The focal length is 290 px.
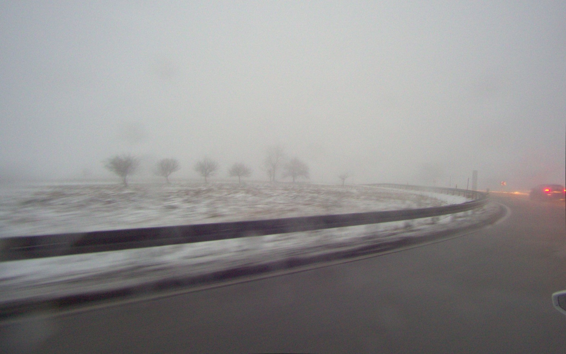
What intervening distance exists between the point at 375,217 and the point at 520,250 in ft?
10.5

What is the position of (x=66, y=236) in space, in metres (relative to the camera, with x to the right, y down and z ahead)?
(-5.45, 1.38, 7.23)

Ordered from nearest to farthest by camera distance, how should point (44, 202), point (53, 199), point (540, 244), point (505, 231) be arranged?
point (540, 244) < point (505, 231) < point (44, 202) < point (53, 199)

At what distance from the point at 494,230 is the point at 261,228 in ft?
26.9

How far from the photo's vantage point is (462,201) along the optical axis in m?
13.6

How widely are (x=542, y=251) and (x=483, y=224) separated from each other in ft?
15.1

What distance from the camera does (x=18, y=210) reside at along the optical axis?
1201 cm

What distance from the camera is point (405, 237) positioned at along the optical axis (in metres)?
7.73

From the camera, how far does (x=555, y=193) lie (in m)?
24.5

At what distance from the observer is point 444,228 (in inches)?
373

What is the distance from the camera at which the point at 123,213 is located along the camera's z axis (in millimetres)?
11594

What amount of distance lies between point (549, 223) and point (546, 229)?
7.33ft

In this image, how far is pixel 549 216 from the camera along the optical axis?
13567mm

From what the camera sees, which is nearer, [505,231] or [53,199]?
[505,231]

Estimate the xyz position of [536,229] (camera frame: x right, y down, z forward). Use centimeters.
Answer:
(832, 161, 959)

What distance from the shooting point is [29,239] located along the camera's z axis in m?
6.93

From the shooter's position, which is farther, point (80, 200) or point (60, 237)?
point (80, 200)

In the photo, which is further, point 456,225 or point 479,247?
point 456,225

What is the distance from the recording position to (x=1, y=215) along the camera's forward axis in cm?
1021

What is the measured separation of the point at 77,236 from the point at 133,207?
260 inches

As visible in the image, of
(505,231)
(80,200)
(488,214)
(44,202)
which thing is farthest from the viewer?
(80,200)

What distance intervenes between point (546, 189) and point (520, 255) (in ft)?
83.1

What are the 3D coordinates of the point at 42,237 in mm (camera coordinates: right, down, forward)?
(-5922, 1362, 7089)
